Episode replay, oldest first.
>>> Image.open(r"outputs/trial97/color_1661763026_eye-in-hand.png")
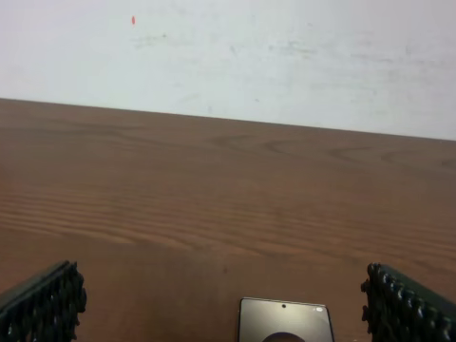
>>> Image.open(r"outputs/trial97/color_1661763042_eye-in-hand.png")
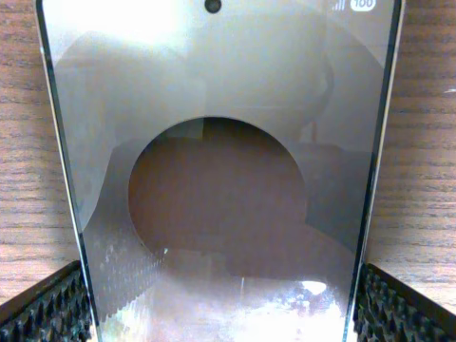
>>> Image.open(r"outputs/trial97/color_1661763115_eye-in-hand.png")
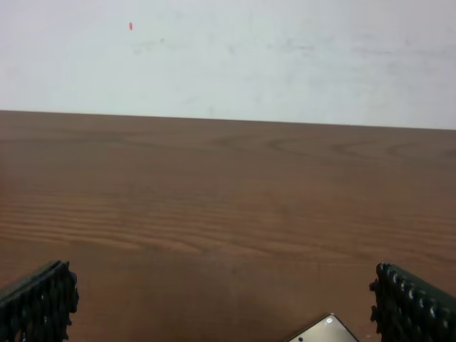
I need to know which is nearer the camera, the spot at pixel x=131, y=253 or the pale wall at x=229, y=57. the spot at pixel x=131, y=253
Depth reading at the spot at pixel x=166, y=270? 29.9 cm
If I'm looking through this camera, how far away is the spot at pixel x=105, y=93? 59.5 cm
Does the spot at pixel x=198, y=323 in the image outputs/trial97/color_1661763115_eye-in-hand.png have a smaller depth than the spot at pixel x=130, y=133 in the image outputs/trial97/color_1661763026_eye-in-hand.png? yes
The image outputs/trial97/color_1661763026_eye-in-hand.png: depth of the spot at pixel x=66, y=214 35.3 cm
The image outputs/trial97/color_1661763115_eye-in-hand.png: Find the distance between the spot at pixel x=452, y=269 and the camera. 30.9 cm
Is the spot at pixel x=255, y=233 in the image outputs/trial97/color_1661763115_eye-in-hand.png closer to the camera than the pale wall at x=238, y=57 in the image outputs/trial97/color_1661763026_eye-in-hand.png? yes
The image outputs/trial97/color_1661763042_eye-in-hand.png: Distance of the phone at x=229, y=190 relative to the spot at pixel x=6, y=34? 6.7 cm
